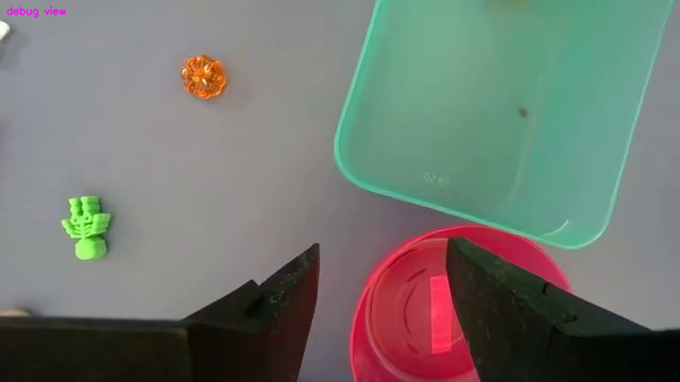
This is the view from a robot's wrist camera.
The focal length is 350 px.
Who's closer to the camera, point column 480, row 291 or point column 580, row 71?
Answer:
point column 480, row 291
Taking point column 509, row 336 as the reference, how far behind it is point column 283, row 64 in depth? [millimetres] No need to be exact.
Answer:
about 134mm
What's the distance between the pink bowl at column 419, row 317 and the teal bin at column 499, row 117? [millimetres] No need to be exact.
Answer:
about 135mm
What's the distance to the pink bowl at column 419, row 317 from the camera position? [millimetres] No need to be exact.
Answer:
about 210mm
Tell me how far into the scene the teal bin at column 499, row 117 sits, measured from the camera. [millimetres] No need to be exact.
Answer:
about 216mm
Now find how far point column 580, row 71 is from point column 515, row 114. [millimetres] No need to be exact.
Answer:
about 41mm
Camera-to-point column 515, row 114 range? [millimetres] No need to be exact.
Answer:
about 217mm
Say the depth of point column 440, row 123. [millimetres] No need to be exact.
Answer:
about 213mm
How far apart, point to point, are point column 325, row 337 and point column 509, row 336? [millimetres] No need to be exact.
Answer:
about 159mm
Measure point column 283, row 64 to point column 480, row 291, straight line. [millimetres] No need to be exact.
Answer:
about 173mm
